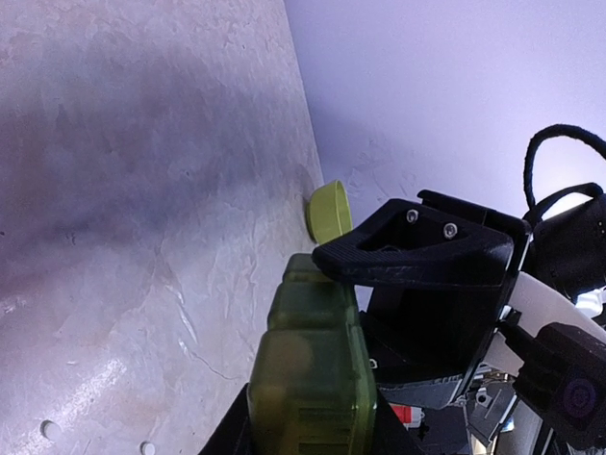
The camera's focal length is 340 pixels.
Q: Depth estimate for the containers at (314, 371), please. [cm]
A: The depth is 6.7 centimetres.
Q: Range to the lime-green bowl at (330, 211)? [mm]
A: Its depth is about 469 millimetres.
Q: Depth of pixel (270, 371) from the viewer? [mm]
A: 67 millimetres from the camera.
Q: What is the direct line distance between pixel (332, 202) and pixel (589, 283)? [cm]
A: The distance is about 34.9 centimetres.
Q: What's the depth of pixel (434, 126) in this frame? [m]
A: 0.646 metres.
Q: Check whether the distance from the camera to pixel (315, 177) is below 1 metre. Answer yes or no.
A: Yes.
